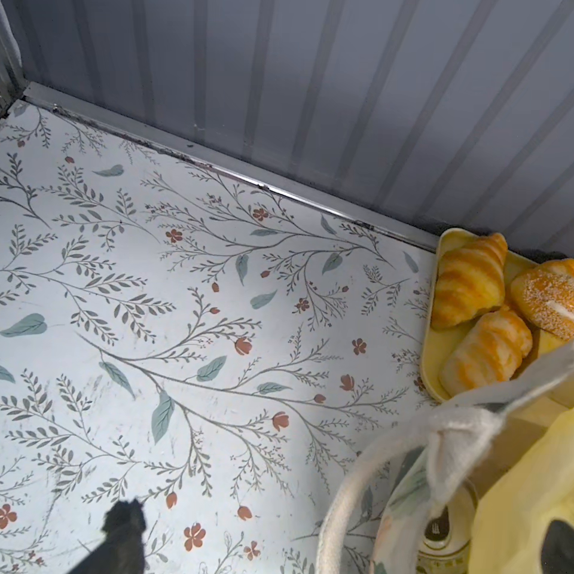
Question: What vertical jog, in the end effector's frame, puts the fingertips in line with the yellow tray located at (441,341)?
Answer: Down by 0.133m.

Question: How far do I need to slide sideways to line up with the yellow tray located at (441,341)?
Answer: Right by 0.116m.

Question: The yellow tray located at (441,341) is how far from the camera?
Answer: ~0.442m.

